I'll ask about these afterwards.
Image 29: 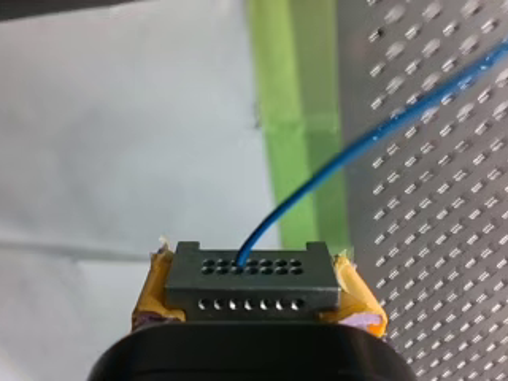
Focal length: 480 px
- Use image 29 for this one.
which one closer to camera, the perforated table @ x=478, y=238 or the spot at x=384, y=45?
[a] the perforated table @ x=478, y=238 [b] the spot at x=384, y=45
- b
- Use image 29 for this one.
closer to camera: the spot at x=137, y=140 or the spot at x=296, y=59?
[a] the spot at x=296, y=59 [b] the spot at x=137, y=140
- a
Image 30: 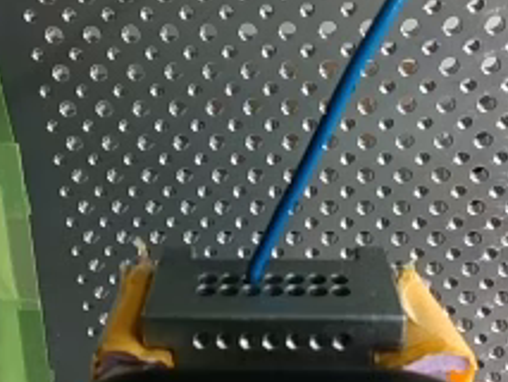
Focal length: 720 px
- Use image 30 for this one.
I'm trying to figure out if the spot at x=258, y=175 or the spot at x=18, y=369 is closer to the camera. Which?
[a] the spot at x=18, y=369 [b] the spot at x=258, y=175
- b
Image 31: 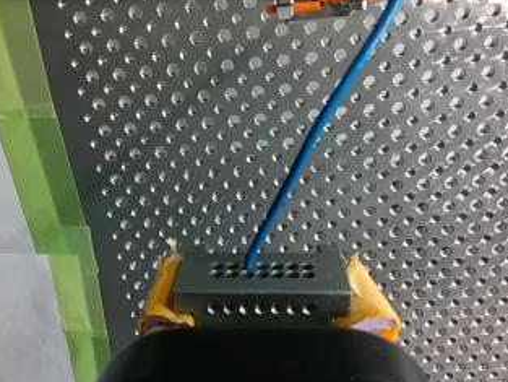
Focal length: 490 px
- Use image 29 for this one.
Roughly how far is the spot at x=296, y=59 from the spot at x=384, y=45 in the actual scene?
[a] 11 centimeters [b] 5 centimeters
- b
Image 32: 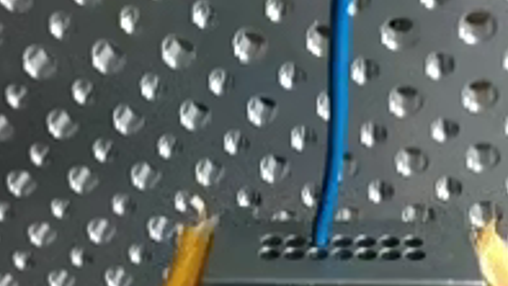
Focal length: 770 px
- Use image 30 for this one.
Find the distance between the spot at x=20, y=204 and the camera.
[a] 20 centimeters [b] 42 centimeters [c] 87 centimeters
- b
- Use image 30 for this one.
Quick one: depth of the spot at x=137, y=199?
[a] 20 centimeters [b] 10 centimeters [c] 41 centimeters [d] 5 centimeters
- c
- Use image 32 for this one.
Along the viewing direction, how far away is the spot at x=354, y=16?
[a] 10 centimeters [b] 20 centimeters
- b
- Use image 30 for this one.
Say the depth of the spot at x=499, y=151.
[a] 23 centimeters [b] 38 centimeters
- b
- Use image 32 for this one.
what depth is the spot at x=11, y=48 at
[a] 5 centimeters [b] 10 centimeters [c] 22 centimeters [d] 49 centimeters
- c
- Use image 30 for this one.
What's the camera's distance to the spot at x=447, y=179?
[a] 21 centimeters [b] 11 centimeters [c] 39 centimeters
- c
